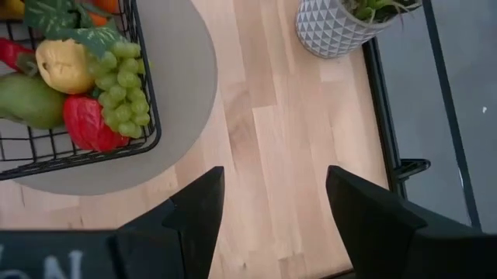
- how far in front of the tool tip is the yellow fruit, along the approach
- 17.0 centimetres
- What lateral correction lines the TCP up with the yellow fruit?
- 19.6 centimetres to the left
